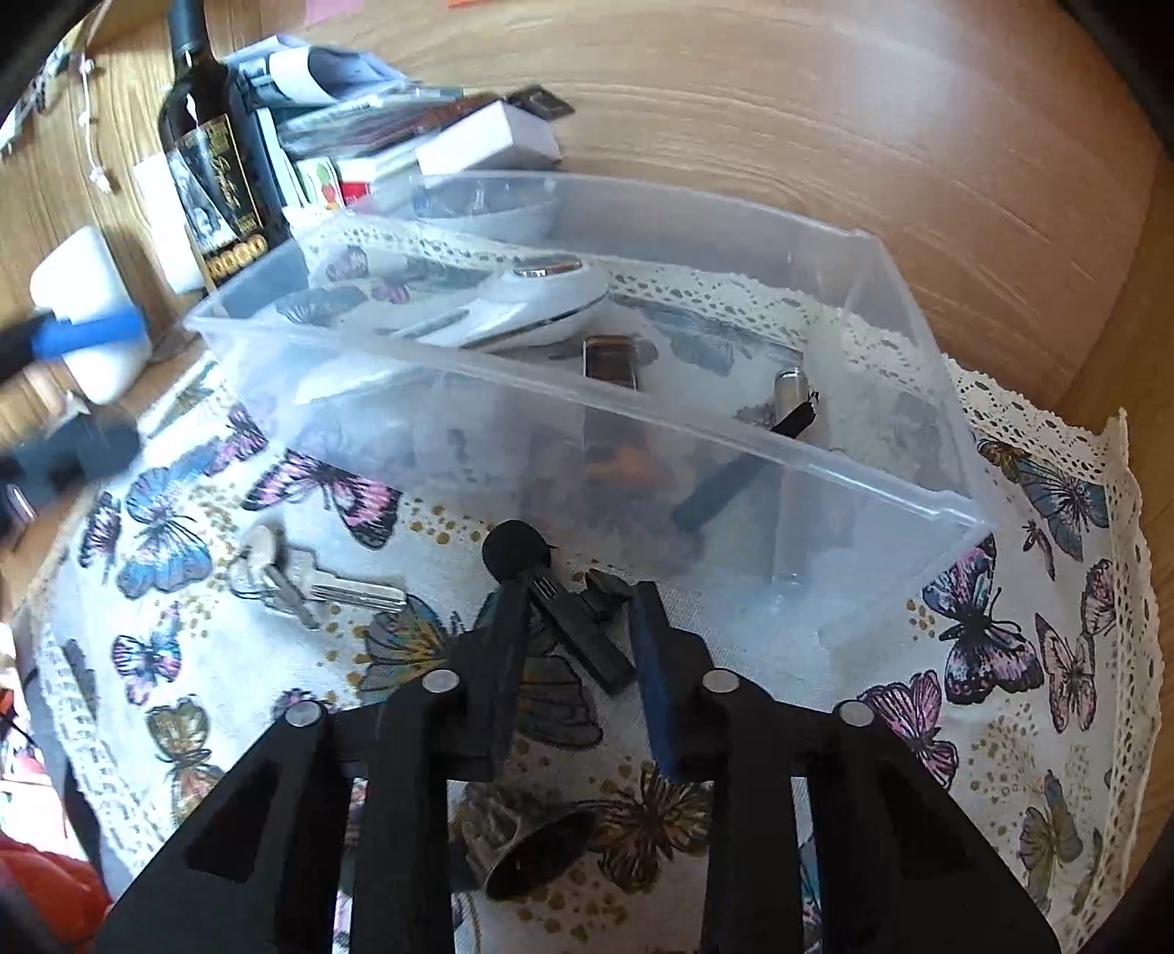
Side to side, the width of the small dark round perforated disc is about 2.0 cm.
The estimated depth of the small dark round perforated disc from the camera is 13.8 cm.
